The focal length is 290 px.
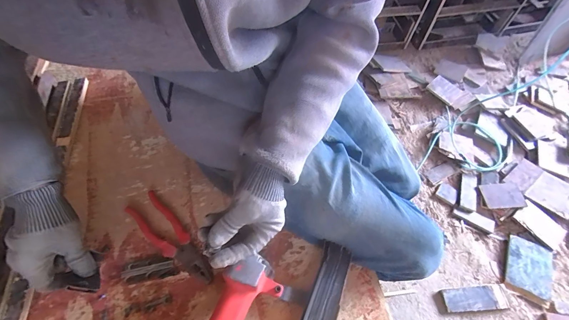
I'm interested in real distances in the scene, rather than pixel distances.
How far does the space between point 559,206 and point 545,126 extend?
0.413 m

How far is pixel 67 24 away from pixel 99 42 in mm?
22

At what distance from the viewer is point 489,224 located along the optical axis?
1.156 m

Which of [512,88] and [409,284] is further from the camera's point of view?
[512,88]

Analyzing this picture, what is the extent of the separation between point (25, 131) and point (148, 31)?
0.884 ft

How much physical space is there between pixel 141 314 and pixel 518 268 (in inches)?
49.64

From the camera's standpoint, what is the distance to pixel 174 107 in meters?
0.379

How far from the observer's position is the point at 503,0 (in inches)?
63.42

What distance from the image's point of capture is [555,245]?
1.107 metres

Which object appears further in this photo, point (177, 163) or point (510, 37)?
point (510, 37)

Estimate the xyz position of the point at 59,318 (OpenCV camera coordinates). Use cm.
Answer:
(-32.7, 23.0, 41.4)

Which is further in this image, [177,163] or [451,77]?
[451,77]

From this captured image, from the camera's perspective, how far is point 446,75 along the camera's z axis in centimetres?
159.2

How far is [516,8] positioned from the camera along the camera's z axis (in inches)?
60.76

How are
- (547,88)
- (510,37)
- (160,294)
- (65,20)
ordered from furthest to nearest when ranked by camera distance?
1. (510,37)
2. (547,88)
3. (160,294)
4. (65,20)

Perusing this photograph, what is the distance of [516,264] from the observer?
1.063 meters

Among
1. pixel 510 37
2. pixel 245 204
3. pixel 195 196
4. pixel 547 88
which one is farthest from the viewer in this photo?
pixel 510 37

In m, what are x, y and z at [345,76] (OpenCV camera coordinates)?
(0.079, -0.108, 0.371)

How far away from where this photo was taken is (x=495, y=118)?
1.424 m

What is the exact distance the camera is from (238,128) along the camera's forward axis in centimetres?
40.7

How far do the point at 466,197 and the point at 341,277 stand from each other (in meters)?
1.053

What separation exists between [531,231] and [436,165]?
423 mm

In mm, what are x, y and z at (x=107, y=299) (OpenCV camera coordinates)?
(-263, 207, 423)
